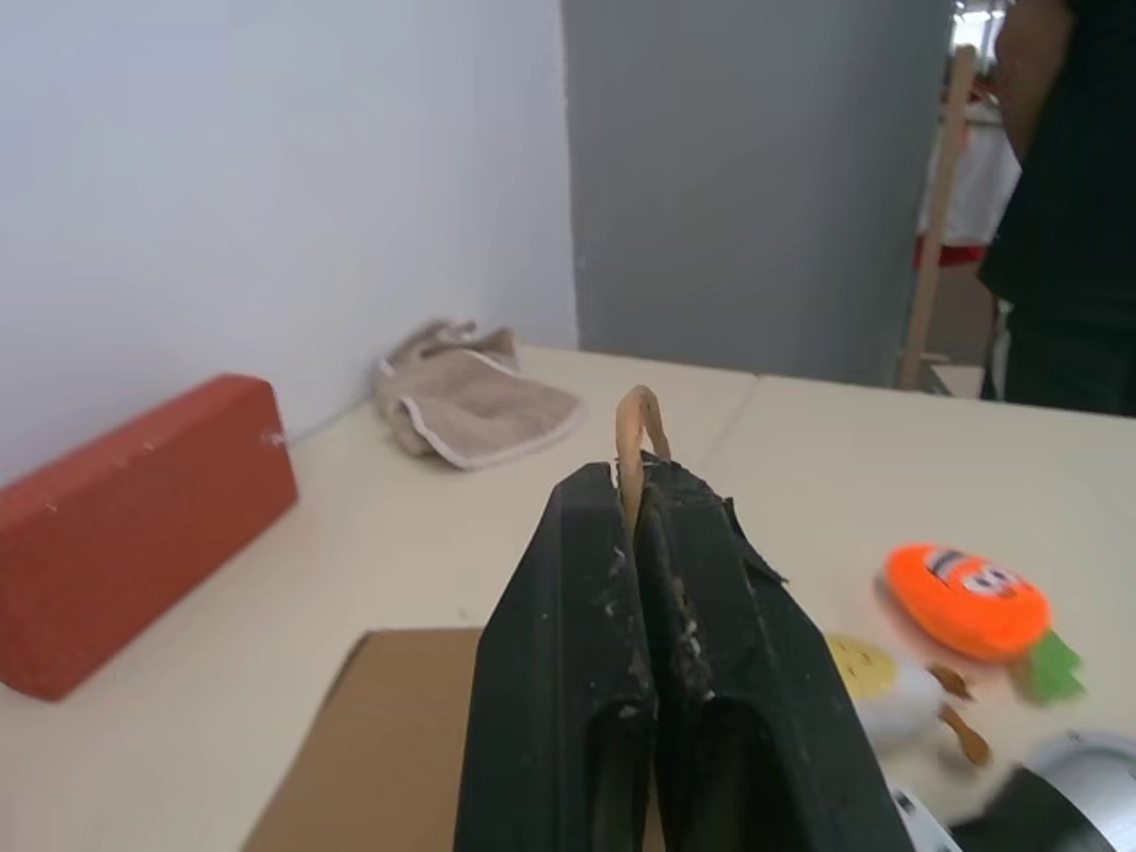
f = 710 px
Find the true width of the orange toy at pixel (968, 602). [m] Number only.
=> 0.054
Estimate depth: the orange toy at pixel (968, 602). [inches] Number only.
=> 15.5
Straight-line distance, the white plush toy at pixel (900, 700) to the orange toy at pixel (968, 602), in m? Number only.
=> 0.090
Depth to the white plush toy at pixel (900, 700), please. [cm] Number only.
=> 34.0
